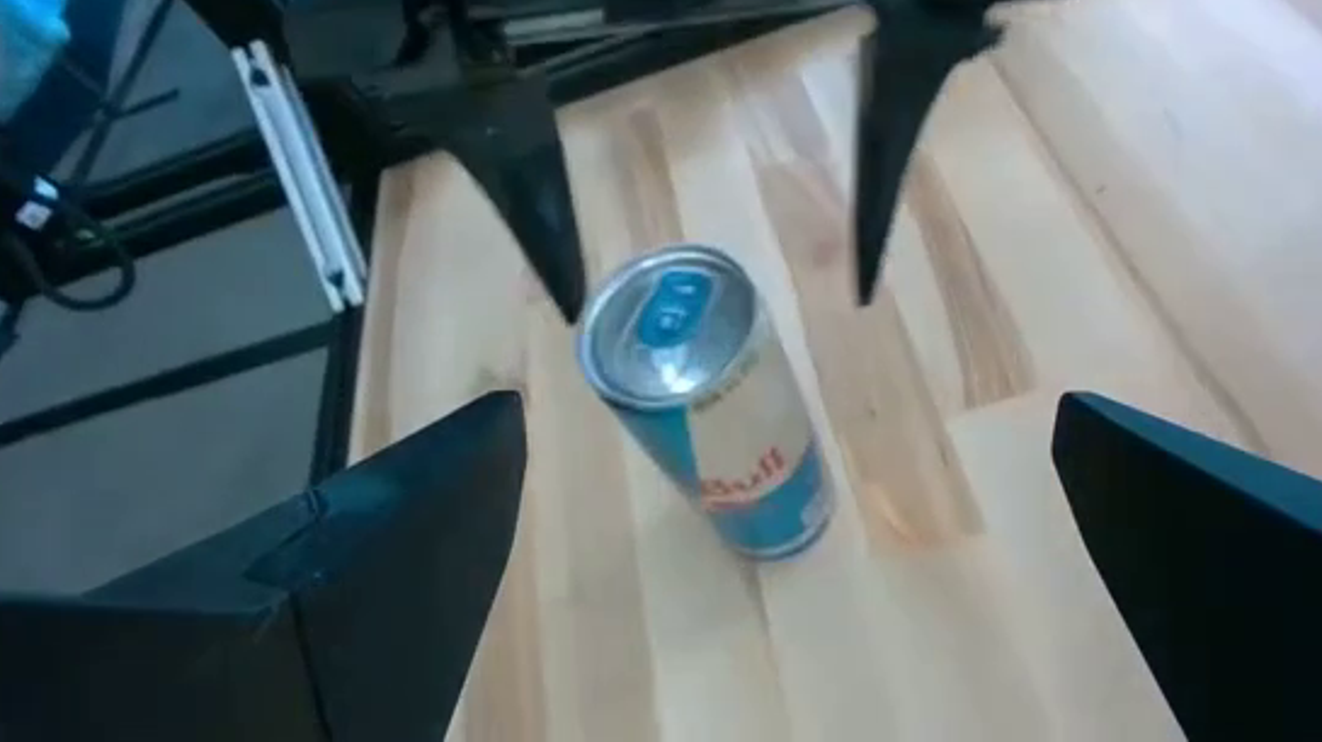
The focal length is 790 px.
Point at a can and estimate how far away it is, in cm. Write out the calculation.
Location: (682, 357)
Edge pixels: (653, 456), (782, 350)
Span in pixels = √((782 − 653)² + (456 − 350)²) = 167 px
Actual span ≈ 4.7 cm
Distance from the camera = focal length × actual span ÷ span in pixels = 790 × 4.7 ÷ 167 = 22.2 cm
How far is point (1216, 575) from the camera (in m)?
0.077
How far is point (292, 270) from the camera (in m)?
0.487
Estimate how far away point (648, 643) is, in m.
0.300
